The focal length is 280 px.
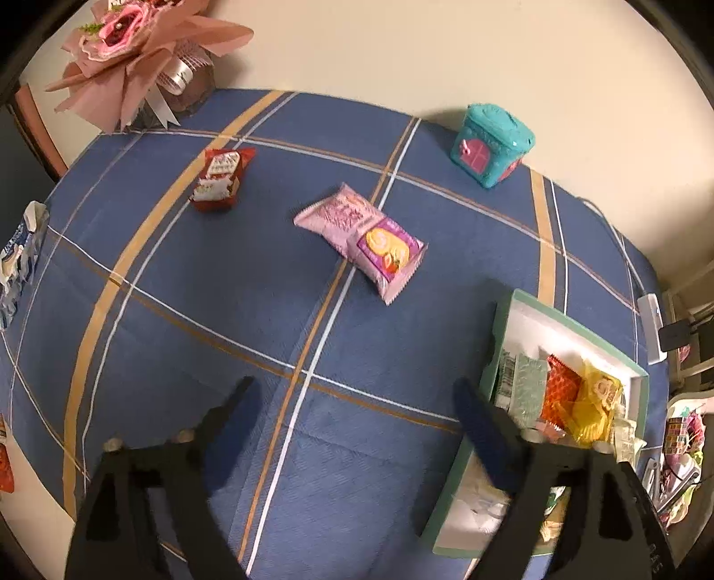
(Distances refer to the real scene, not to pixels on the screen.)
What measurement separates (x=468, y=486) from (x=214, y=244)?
312 mm

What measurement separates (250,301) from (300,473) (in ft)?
0.467

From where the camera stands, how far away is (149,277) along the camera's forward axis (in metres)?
0.212

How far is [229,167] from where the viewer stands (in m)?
0.237

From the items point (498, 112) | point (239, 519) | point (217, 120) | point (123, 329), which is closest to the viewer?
point (239, 519)

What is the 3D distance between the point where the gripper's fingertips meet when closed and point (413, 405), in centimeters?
9.3

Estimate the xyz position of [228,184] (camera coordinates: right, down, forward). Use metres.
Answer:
(-0.126, -0.120, 0.230)

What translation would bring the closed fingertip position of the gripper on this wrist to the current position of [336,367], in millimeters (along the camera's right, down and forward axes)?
(-14, 12, 75)

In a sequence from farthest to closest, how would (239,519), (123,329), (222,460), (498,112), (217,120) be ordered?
(217,120), (498,112), (123,329), (239,519), (222,460)

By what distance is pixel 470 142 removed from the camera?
10.22 inches

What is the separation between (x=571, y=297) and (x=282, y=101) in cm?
48.2

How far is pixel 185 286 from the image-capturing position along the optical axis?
214 millimetres

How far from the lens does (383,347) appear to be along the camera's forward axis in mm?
214

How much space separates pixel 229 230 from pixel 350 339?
15.5 cm

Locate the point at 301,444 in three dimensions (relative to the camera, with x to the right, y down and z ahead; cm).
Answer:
(-4.0, 10.2, 18.3)

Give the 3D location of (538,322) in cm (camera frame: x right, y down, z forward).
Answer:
(18.3, 1.6, 23.1)

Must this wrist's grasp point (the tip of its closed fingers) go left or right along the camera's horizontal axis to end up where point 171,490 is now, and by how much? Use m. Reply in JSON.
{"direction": "left", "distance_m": 0.045}

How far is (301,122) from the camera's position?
0.303 m

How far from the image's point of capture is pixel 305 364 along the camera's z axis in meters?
0.204

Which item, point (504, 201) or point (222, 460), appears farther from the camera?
point (504, 201)

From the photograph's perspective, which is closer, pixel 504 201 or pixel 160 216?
pixel 160 216

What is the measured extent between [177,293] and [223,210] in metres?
0.095

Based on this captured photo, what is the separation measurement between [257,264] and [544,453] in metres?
0.235

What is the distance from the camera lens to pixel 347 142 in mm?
293

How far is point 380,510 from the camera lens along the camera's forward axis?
0.554 ft

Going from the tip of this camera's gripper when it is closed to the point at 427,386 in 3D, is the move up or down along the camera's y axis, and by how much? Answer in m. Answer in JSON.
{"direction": "down", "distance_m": 0.029}

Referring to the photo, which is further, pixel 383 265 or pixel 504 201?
pixel 504 201
